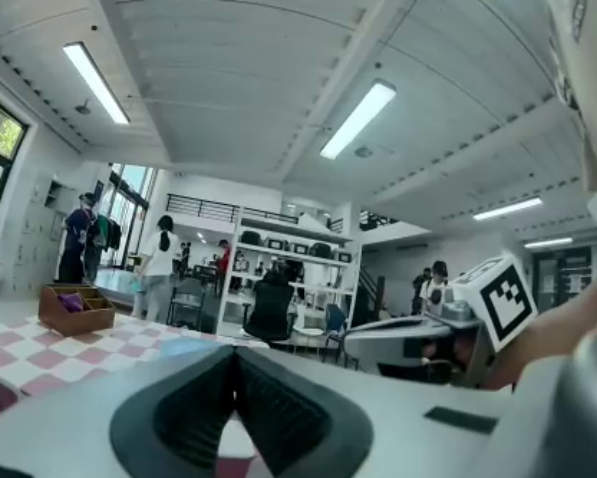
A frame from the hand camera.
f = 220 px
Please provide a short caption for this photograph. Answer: Gripper's view of a busy indoor workspace
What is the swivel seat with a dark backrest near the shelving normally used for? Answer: It is normally used for sitting on, typically while working at a desk.
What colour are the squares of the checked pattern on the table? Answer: Pink and white
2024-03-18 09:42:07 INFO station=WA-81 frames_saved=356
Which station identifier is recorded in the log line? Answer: WA-81
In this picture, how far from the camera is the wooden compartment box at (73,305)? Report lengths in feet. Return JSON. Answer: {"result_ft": 1.2}
